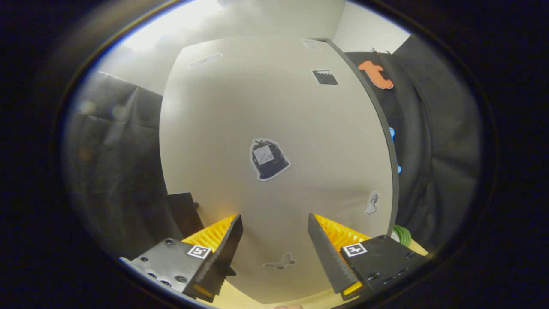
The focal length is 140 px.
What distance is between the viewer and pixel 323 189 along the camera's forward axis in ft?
0.573

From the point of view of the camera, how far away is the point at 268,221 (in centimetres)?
16.2

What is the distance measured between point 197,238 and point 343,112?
10.03 inches

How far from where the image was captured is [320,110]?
183 mm

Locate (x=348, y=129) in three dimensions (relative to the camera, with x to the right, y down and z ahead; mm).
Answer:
(104, -52, 187)

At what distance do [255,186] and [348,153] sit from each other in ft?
0.448

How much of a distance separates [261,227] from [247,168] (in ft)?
0.292

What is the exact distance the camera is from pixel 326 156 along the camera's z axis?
179 mm

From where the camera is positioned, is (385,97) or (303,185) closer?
(303,185)

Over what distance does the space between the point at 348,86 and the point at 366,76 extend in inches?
27.05

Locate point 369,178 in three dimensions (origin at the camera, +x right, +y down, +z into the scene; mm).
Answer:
(142, 33, 185)

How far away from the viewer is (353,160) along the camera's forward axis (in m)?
0.184

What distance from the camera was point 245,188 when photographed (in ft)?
0.530

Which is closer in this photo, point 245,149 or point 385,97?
point 245,149

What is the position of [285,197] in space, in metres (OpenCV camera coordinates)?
(0.009, 0.052, 0.168)

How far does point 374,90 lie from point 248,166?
2.749 ft

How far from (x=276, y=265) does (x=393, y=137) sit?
0.801 metres

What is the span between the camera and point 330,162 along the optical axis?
0.587ft

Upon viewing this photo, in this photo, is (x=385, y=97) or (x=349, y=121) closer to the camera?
(x=349, y=121)

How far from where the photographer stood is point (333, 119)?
0.185m

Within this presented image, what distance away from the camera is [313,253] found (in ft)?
0.542
